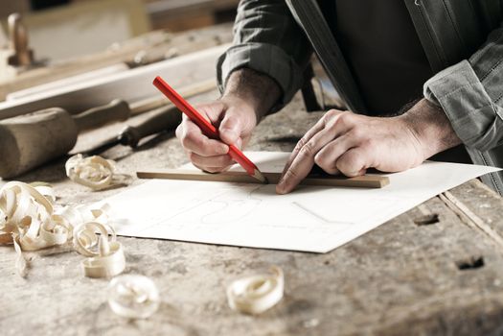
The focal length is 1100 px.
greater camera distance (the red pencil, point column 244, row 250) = The red pencil
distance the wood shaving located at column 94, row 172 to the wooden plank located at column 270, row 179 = 0.236 metres
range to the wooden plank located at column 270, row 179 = 1.213 metres
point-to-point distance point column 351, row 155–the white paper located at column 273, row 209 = 0.102 metres
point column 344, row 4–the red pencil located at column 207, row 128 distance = 0.314 metres
